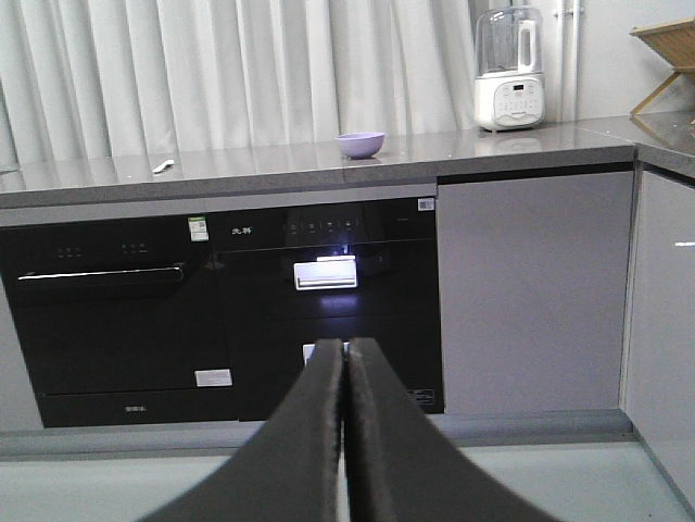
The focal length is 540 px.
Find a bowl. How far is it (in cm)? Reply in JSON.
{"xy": [358, 146], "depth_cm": 137.8}
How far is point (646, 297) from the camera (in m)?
1.272
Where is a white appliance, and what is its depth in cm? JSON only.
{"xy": [507, 97], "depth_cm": 163.3}
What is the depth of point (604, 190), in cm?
128.1
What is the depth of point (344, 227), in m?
1.366
